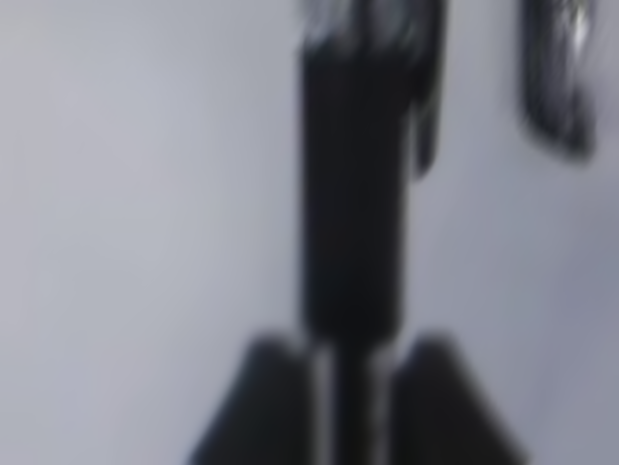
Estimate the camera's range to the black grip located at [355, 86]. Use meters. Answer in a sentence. The black grip located at [355, 86] lies at roughly 0.092 metres from the camera.
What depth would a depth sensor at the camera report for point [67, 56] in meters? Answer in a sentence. Measured from the camera, point [67, 56] is 0.201 metres away.
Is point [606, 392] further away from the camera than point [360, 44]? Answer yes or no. Yes.
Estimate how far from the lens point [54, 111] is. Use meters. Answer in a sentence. The scene depth at point [54, 111] is 0.206 metres.
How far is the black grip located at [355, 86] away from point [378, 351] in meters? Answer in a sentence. The black grip located at [355, 86] and point [378, 351] are 0.026 metres apart.
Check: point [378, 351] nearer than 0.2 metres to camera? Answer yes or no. Yes.
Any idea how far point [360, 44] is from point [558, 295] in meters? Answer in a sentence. The real-world distance between point [360, 44] and point [558, 295] is approximately 0.133 metres.
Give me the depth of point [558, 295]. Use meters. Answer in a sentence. Along the camera's viewing axis, point [558, 295] is 0.215 metres out.
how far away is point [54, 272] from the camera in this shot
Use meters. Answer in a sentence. The depth of point [54, 272] is 0.219 metres.
